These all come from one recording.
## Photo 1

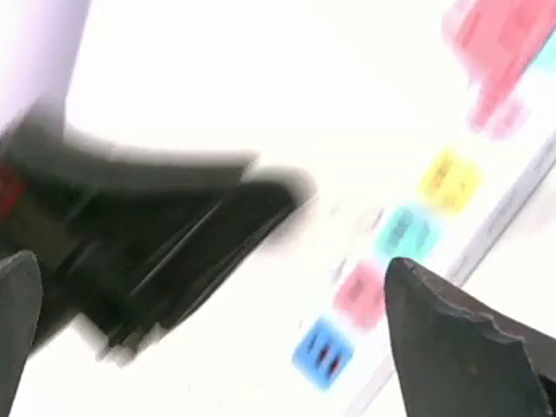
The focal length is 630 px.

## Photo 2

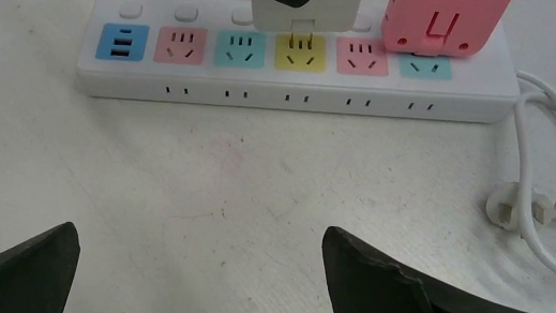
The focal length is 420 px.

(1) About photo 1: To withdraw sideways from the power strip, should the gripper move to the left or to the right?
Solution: left
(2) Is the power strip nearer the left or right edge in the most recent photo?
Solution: left
